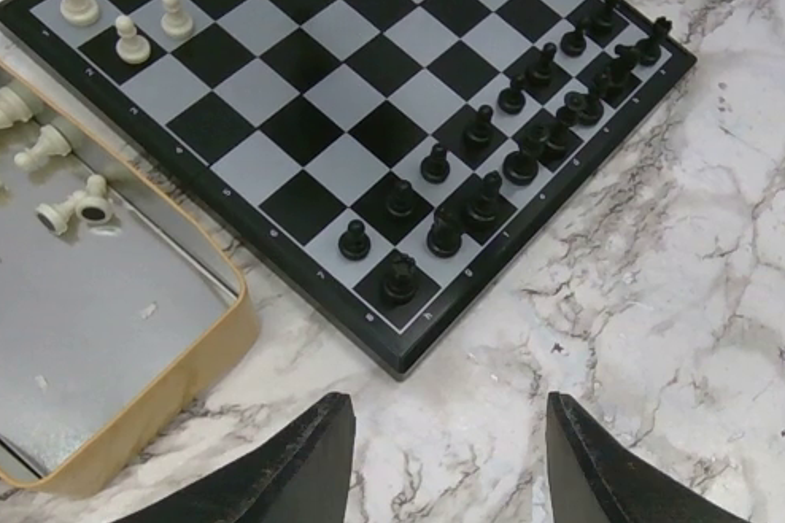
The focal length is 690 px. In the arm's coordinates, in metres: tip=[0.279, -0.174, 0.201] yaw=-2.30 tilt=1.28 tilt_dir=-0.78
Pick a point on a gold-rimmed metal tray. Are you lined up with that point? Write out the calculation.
Gold-rimmed metal tray: pixel (166, 385)
Spot straight below the gripper: (391, 520)
Error right in the picture ≈ -0.097 m
Error up in the picture ≈ 0.046 m
Picture right, in the arm's axes = (cos(yaw), sin(yaw)) = (cos(-2.30), sin(-2.30)) = (-0.666, -0.746)
Picture up, in the arm's axes = (-sin(yaw), cos(yaw)) = (0.746, -0.666)
Move = error right · picture right + error up · picture up = -0.097 · (-0.666, -0.746) + 0.046 · (0.746, -0.666) = (0.099, 0.042) m
Target = tip + move = (0.279, -0.174) + (0.099, 0.042) = (0.378, -0.132) m
Distance to move = √(0.099² + 0.042²) = 0.108 m
Lined up (within 0.02 m)? 0.108 ≥ 0.02, so no
